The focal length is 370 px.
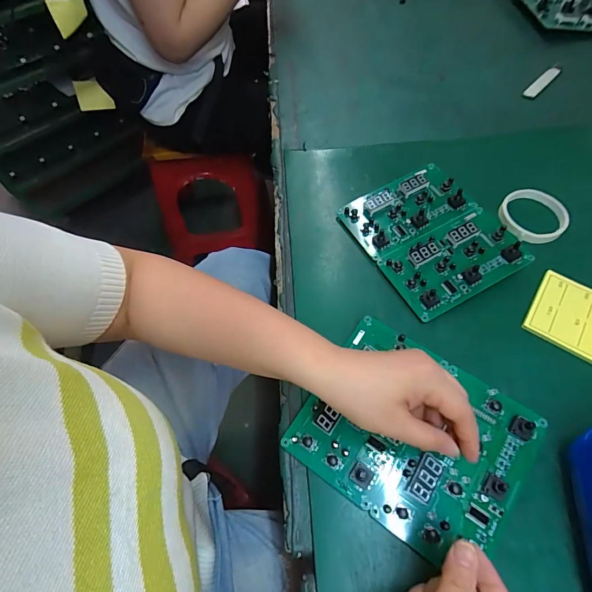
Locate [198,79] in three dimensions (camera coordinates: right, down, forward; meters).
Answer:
(-0.220, -0.487, 0.827)

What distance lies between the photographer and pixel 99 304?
11.37 inches

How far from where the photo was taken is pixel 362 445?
0.356 meters

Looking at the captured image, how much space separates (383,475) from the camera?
0.346 m

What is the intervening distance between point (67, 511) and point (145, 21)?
0.810m

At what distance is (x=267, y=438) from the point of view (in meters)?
1.064

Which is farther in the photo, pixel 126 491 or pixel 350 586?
pixel 350 586

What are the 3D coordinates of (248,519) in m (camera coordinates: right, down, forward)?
(-0.068, 0.317, 0.522)

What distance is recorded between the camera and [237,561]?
1.494ft

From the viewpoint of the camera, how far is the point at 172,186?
1.062 metres

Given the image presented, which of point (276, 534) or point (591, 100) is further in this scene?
point (591, 100)

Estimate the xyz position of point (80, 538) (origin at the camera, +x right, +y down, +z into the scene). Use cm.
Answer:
(-10.7, 12.0, 18.3)

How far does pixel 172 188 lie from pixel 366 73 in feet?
2.009

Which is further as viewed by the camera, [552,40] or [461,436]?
[552,40]

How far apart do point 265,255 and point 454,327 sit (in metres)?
0.329

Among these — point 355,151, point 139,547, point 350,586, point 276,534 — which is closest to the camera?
point 139,547

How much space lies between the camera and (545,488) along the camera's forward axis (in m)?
0.347

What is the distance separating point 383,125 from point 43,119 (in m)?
1.091

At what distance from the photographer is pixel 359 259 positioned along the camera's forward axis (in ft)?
1.614

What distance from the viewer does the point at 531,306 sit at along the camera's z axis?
0.450 meters

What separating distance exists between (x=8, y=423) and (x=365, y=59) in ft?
2.824

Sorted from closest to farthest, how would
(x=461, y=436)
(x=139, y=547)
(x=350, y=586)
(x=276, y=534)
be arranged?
(x=139, y=547) → (x=461, y=436) → (x=350, y=586) → (x=276, y=534)

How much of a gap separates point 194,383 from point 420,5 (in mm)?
1037
